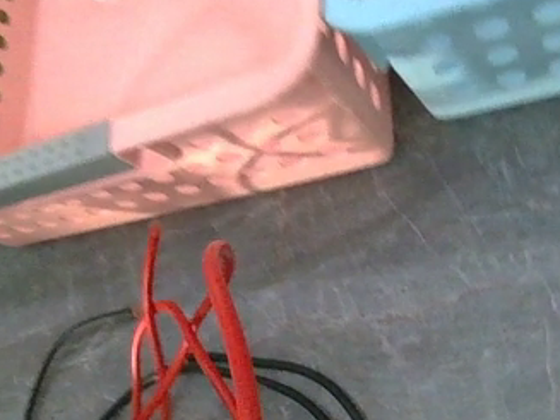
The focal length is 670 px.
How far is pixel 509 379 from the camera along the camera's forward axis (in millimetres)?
199

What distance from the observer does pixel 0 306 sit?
312 millimetres

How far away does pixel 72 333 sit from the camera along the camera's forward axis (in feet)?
0.938

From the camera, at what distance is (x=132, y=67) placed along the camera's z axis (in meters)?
0.311

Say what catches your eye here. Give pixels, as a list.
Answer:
- cables (168, 366)

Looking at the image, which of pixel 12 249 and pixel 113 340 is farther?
pixel 12 249

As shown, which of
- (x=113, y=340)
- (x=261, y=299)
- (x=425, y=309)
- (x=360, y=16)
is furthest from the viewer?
(x=113, y=340)

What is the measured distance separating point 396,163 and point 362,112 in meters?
0.038

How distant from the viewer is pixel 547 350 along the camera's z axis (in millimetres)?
196

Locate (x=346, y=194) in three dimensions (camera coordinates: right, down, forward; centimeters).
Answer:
(2.4, -0.5, 24.3)

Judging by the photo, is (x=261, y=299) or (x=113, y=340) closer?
(x=261, y=299)

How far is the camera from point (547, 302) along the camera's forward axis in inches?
7.89

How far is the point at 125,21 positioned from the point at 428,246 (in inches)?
7.43

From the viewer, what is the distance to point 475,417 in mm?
200

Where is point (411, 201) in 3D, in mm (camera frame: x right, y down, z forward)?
(45, -3, 231)

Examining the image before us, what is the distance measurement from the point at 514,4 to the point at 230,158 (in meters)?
0.102

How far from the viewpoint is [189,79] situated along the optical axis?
0.955 feet
